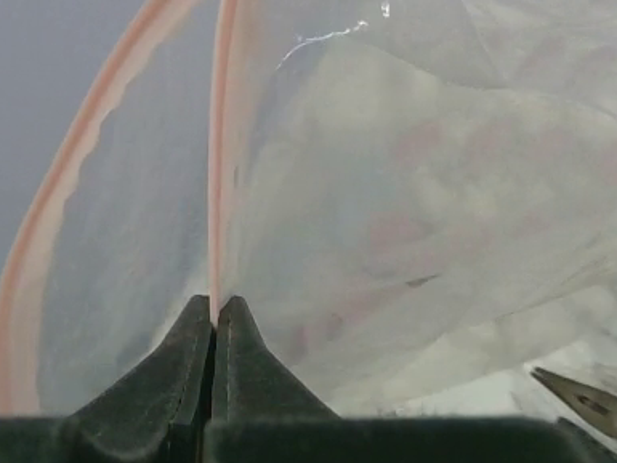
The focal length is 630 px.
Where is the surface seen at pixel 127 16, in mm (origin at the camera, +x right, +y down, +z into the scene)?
(-186, -221, 629)

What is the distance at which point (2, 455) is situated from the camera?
31 mm

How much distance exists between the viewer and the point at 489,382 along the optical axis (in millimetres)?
421

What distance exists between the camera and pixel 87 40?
2.018 feet

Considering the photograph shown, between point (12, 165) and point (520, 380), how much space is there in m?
0.51

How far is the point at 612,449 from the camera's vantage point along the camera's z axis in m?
0.35

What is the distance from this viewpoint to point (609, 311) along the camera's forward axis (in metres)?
0.39

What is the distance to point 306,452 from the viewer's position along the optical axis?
0.03m

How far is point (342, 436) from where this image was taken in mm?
34

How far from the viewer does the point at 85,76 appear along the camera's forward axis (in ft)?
2.05

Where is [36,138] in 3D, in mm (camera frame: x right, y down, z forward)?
(-279, -95, 619)

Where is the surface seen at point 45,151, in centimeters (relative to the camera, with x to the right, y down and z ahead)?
(-27.2, -8.3, 62.8)

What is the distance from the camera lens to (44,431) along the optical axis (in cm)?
3.3
